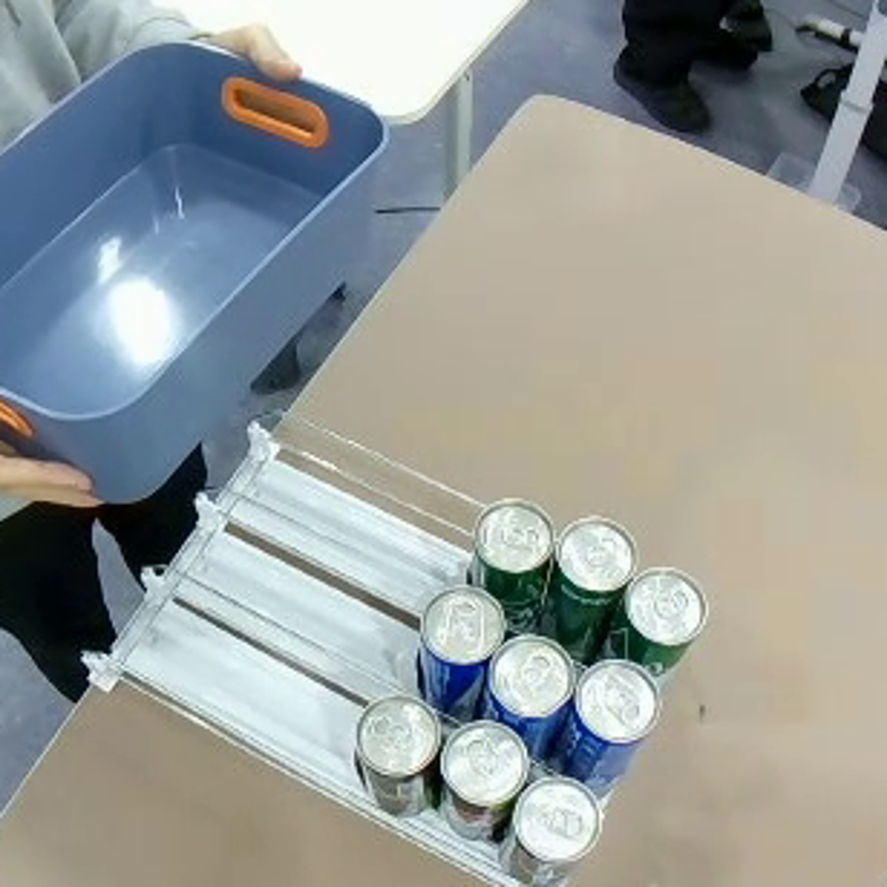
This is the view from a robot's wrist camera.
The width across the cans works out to 0.056 m.
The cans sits 0.602 m from the camera.
